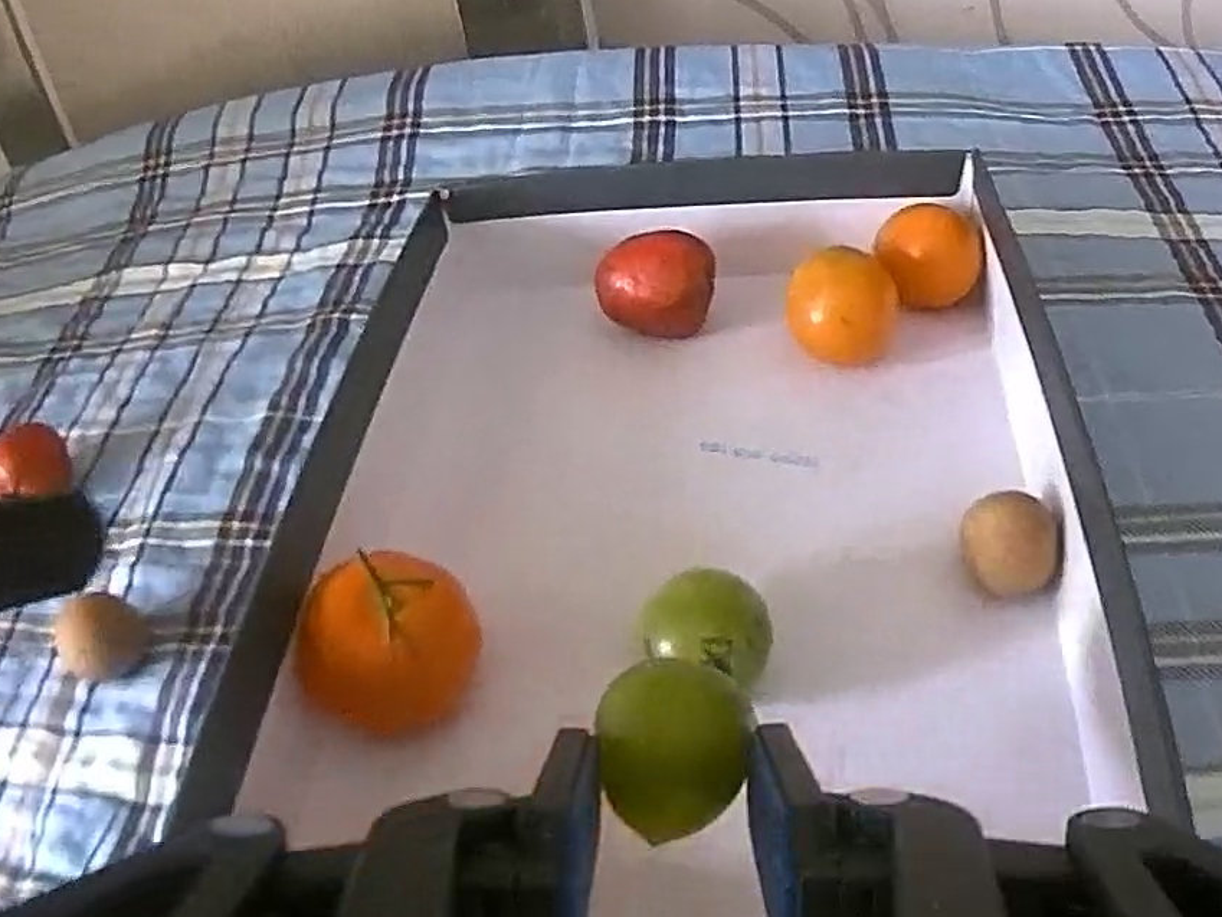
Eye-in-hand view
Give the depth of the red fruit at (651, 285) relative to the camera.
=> 30.1 centimetres.
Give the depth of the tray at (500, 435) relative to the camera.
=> 29.7 centimetres.
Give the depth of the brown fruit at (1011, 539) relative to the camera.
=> 22.6 centimetres.
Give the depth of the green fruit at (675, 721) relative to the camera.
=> 14.3 centimetres.
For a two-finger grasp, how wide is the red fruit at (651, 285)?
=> 3.4 centimetres.
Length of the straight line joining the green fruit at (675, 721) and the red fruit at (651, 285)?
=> 18.2 centimetres.
